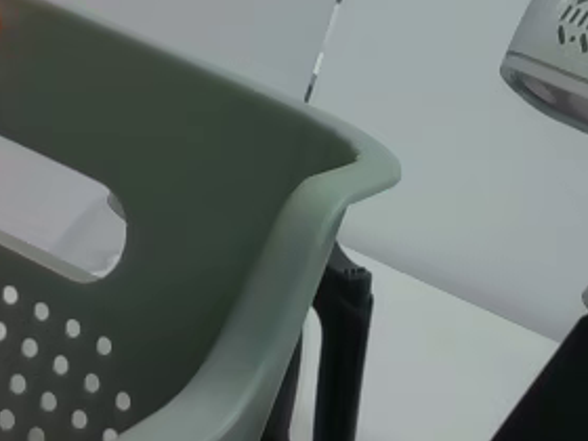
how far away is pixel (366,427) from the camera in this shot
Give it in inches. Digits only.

24.9

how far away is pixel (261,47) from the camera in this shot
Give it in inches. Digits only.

32.5

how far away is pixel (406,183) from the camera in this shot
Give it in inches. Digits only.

35.6

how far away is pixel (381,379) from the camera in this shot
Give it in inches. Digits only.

27.5

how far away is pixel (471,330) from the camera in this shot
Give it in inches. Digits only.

32.6

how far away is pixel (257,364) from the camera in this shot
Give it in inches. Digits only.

8.7

